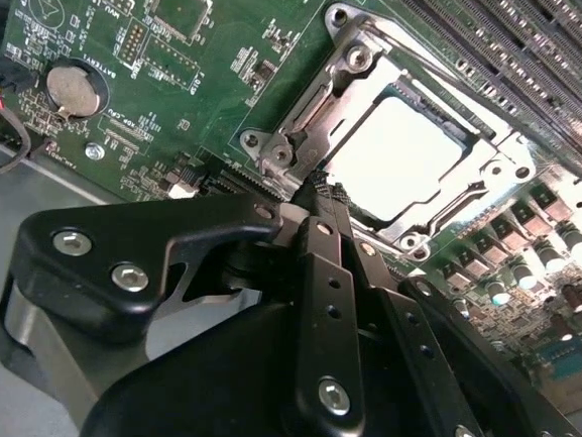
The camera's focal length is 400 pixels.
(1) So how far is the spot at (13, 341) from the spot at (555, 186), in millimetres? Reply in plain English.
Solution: Straight-line distance, the spot at (13, 341) to the spot at (555, 186): 186 mm.
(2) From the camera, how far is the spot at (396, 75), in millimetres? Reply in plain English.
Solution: The spot at (396, 75) has a depth from the camera of 136 mm.
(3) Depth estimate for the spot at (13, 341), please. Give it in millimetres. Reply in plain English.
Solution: The photo places the spot at (13, 341) at a depth of 76 mm.
